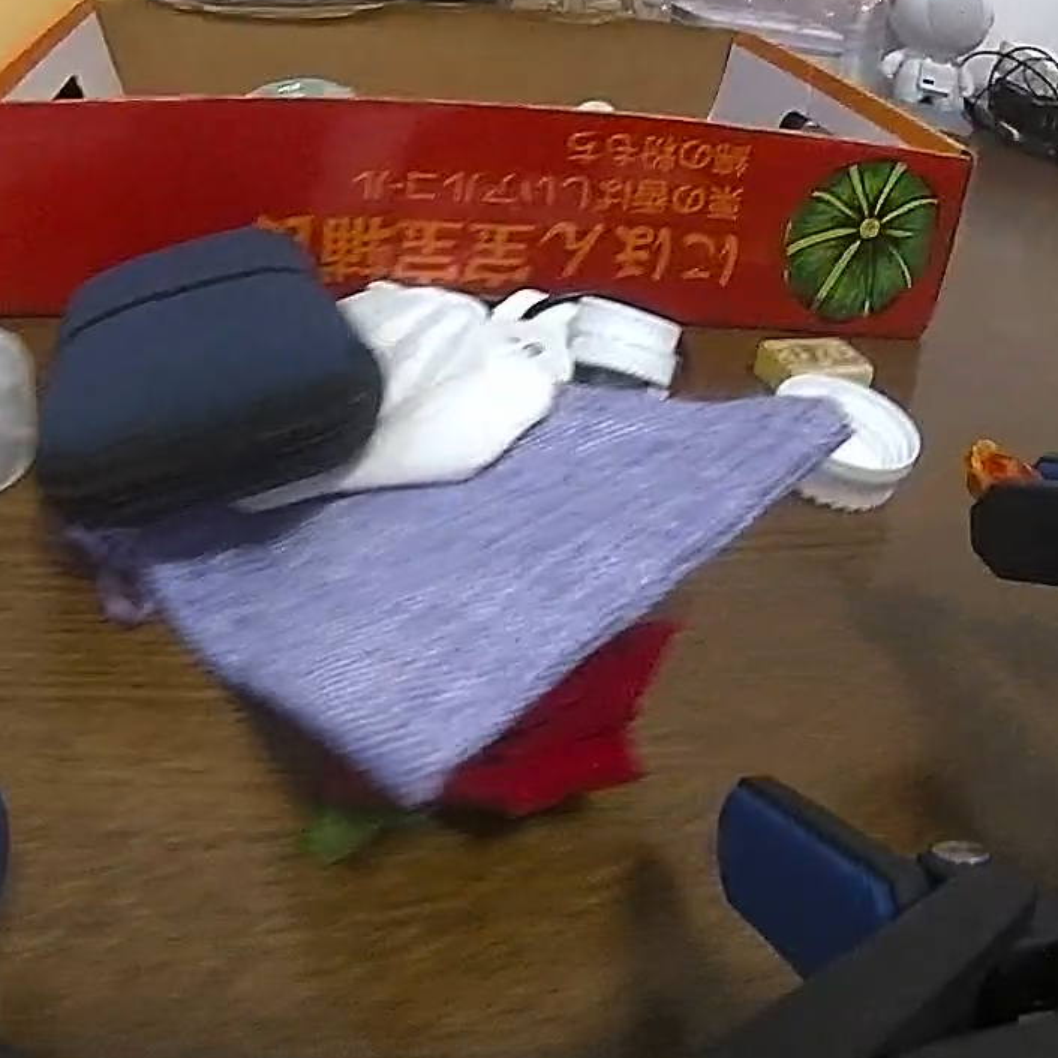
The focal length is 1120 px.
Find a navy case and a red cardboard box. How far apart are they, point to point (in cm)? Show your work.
Navy case: at (209, 366), depth ≈ 21.8 cm
Red cardboard box: at (466, 170), depth ≈ 31.8 cm
Difference in the image plane ≈ 9.4 cm
Depth difference = 31.8 - 21.8 = 10.0 cm
Distance = √(difference in the image plane² + depth difference²) = √(9.4² + 10.0²) = 13.7 cm
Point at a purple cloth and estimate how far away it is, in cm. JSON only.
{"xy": [400, 622], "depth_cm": 17.0}
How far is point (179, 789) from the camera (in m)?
0.185
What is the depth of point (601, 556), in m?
0.163
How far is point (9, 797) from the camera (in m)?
0.181
